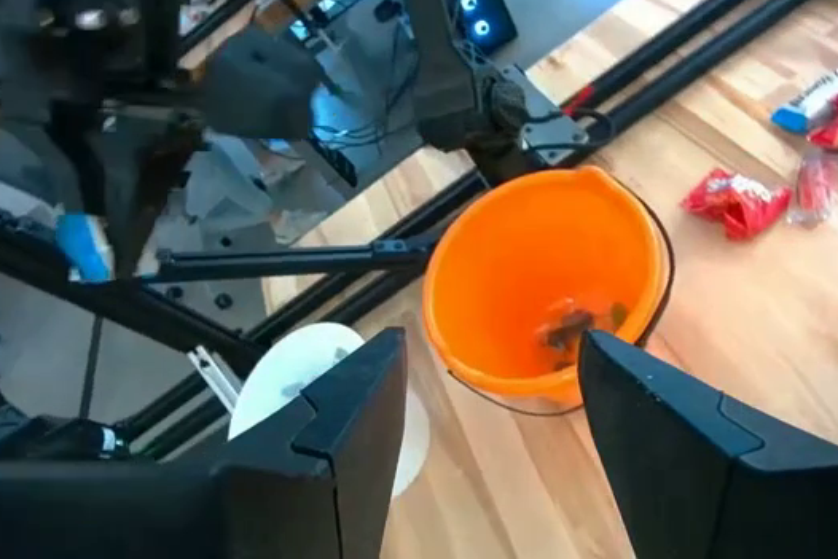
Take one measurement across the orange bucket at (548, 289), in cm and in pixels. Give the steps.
Actual size ≈ 16.7 cm
Edges: (453, 376), (634, 195)
Apparent size = √((634 - 453)² + (376 - 195)²) = 256 px
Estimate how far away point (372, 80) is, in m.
2.383
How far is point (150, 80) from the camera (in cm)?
23.0
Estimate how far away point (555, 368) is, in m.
0.437
